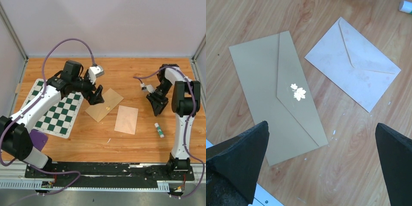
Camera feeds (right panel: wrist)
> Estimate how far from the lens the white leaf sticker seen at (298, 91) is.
33.7 centimeters.
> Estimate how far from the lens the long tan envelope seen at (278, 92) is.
32.9 centimeters.
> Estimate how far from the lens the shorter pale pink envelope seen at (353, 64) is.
35.9 centimeters.
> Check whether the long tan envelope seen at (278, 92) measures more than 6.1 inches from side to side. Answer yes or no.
No.
